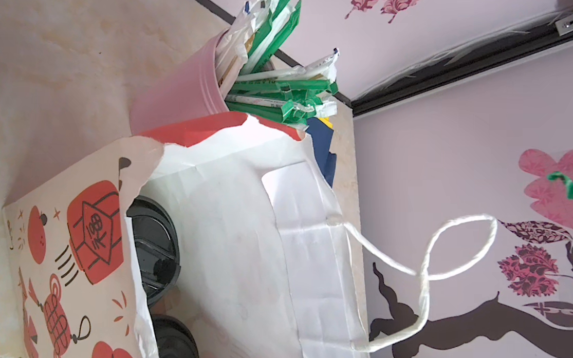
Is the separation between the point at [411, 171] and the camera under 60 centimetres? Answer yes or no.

No

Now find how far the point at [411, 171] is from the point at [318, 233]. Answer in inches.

27.4 inches

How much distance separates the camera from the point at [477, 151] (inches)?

31.8 inches

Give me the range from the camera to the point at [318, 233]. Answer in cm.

23.2 centimetres

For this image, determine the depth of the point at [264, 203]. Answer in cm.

25.0 centimetres

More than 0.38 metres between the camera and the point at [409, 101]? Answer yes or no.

Yes

